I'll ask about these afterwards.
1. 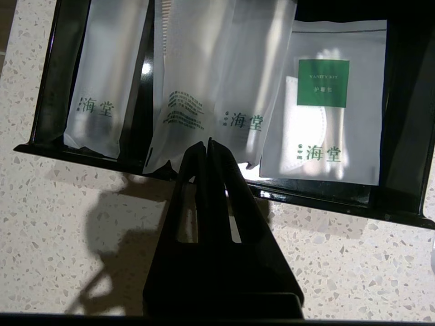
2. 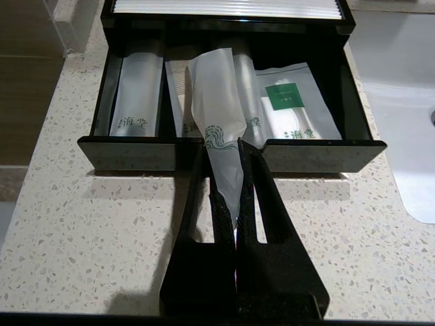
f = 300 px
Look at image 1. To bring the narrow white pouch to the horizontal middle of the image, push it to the right.
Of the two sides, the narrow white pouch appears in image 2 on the right.
